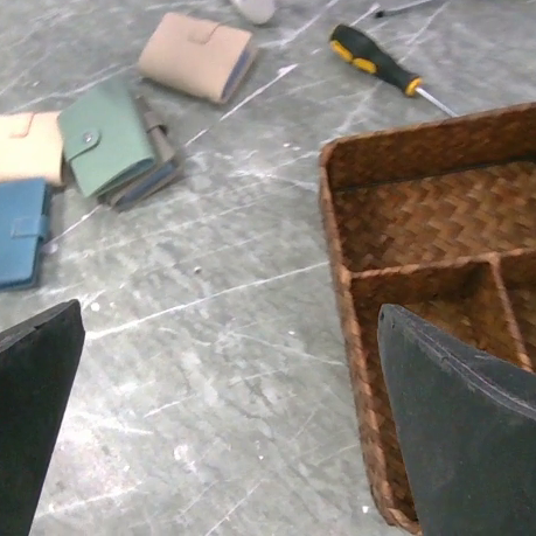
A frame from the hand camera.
Q1. From this view, does the sage-green card holder at (108,151) appear narrower than 3.3 centimetres?
A1. No.

Q2. Holding the camera still, in which sideways direction must the sage-green card holder at (108,151) be moved to be centred in the image?
A2. Right.

Q3. Hey, the place where the snapped-shut card holder at (197,56) is: how would the woven basket at (482,225) have to move to get there, in the camera's left/right, up/down and forward/back?
A3. 24.1 centimetres to the left, 17.5 centimetres up, 9.7 centimetres forward.

